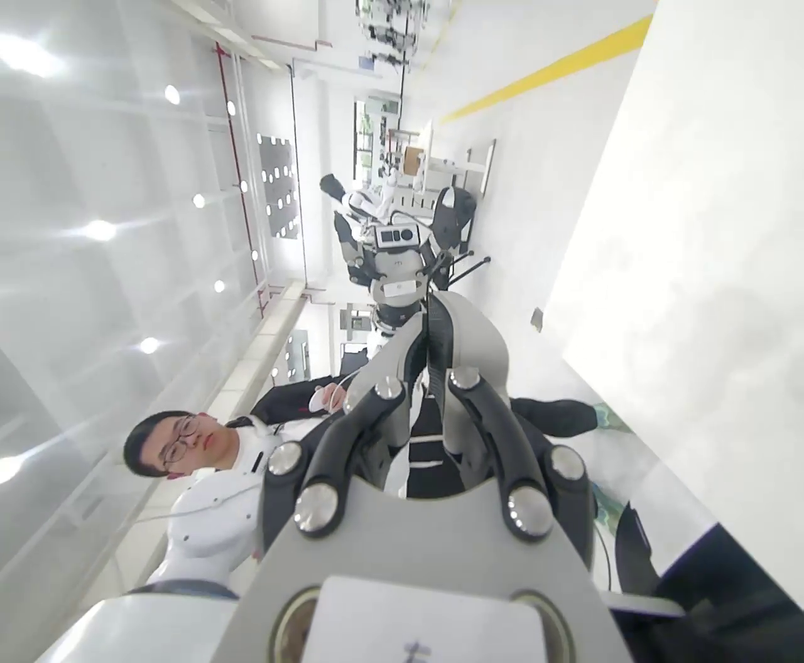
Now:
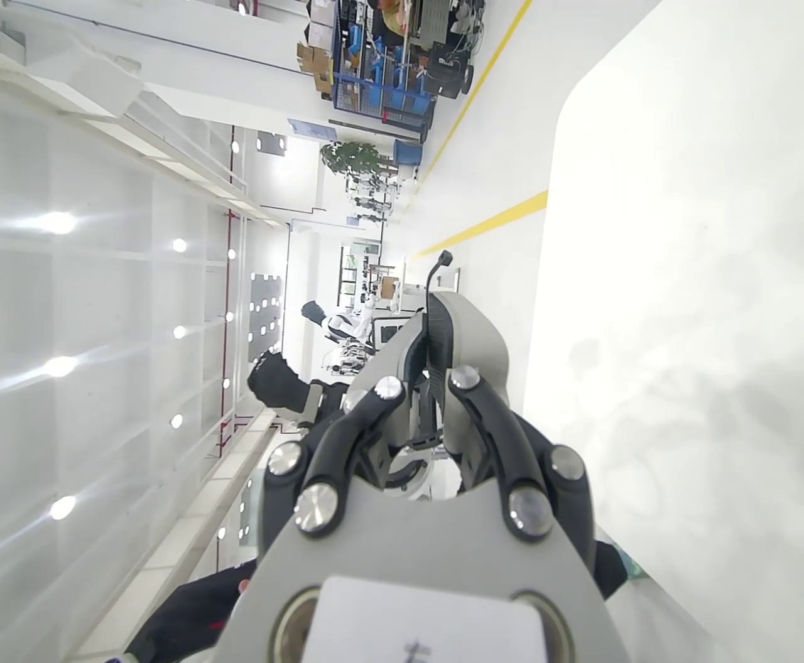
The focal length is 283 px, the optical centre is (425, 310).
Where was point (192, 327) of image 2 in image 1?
[210, 196]
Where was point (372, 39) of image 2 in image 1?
out of view
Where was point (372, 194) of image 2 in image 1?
[390, 20]
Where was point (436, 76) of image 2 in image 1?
out of view
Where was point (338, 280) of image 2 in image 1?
[353, 148]
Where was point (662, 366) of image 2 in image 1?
[708, 273]
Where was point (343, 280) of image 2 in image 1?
[358, 148]
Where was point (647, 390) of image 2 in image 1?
[682, 293]
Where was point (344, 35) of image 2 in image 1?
out of view
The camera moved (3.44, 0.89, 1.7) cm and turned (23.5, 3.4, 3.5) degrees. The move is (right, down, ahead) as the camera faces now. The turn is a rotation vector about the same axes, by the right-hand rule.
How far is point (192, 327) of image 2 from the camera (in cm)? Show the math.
Match in image 1: (210, 196)
Lens distortion: small
Corrected for the turn = (210, 196) rotated by (-23.5, -3.4, -3.5) degrees = (195, 329)
Parallax in x = 195 − 192 = 3 px, too small to triangulate
Estimated depth ≈ 536.2 cm
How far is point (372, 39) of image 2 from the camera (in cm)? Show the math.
Match in image 1: out of view, so can't triangulate
Estimated depth ≈ 368.0 cm
